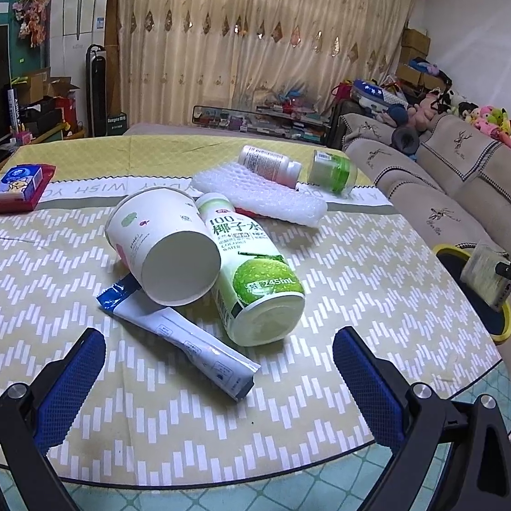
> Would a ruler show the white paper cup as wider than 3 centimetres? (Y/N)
Y.
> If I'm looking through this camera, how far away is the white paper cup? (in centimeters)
About 16.8 centimetres.
